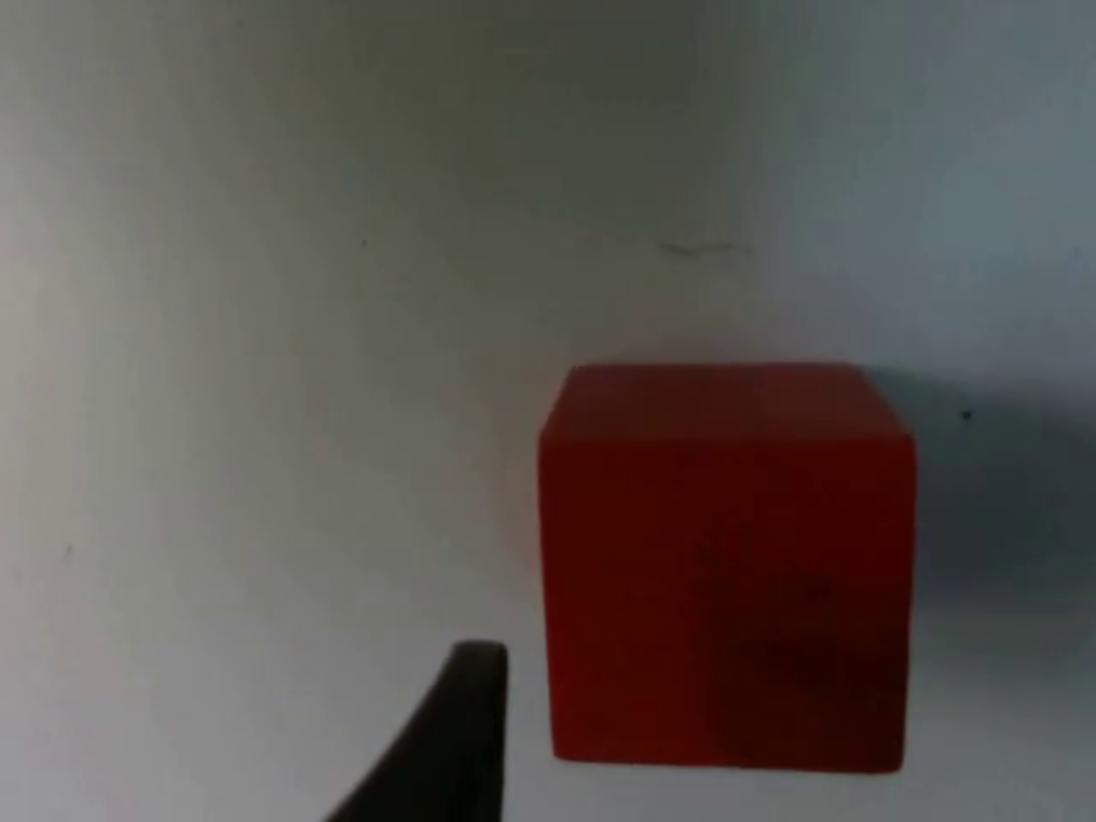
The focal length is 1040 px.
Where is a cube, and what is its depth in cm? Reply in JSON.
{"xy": [728, 504], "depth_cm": 13.9}
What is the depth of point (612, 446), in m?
0.140
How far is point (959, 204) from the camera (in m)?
0.177
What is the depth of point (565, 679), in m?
0.149
